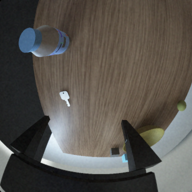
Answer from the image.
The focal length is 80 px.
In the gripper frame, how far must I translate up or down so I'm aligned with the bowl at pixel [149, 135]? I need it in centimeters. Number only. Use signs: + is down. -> +21.6
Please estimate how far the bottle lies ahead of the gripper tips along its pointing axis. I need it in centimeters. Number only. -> 1.7
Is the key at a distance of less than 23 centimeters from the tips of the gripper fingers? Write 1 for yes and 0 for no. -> 1
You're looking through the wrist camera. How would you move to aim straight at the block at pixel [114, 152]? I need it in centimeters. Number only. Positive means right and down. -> [+10.2, +31.6]
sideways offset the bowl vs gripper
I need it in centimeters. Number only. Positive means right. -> +25.3
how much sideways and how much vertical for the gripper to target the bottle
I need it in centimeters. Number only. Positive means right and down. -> [-4.5, -10.7]
